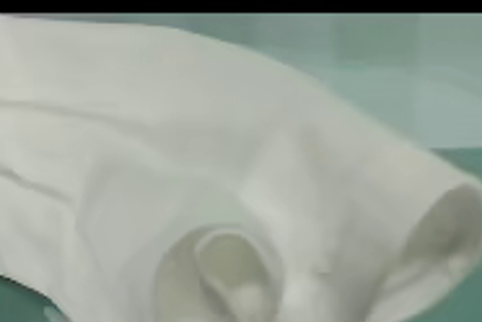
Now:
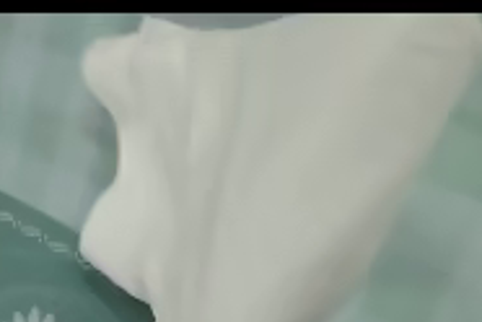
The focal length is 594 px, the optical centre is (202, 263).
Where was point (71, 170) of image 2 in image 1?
out of view
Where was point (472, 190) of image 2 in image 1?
out of view
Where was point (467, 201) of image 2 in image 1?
out of view
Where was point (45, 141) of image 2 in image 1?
out of view
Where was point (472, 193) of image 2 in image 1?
out of view
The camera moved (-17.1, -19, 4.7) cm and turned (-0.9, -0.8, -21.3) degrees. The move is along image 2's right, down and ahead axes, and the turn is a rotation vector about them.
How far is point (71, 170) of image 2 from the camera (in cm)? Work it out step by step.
Match in image 1: out of view, so can't triangulate
Estimated depth ~ 46.7 cm
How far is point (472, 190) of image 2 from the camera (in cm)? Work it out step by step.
Match in image 1: out of view, so can't triangulate
Estimated depth ~ 31.0 cm
